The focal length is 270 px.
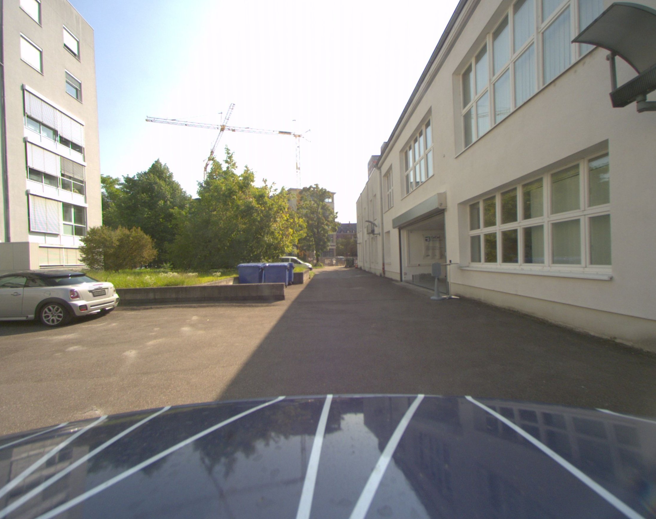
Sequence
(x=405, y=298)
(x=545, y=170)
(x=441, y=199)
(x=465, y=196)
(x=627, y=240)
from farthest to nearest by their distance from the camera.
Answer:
(x=405, y=298) > (x=441, y=199) > (x=465, y=196) > (x=545, y=170) > (x=627, y=240)

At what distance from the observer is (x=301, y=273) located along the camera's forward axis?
54.9 feet

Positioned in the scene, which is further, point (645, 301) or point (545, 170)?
point (545, 170)

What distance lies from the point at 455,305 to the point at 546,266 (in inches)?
116

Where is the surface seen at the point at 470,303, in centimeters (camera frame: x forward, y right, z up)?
(830, 440, -135)

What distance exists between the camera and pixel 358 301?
32.3ft

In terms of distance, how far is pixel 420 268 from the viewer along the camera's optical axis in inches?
630

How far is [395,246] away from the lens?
17.0 metres

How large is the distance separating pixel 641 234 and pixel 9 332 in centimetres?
1289

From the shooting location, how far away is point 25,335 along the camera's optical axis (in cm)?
659

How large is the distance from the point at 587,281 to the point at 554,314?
2.72 feet

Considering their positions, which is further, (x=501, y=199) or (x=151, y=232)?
(x=151, y=232)

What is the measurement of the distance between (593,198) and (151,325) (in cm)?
1026

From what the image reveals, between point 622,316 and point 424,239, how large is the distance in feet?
40.3

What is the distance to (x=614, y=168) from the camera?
394 cm

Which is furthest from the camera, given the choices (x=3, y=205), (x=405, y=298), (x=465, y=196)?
(x=3, y=205)

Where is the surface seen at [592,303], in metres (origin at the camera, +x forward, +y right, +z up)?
(4.37, 4.33, -0.72)

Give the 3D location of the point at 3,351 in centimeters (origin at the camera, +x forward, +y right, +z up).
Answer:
(539, -640, -182)

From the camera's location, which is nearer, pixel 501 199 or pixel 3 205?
pixel 501 199

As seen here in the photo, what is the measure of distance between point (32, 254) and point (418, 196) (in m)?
15.1

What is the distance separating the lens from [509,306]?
645 centimetres

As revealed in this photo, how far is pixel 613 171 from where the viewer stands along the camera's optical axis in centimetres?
395

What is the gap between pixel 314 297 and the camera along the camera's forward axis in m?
11.4
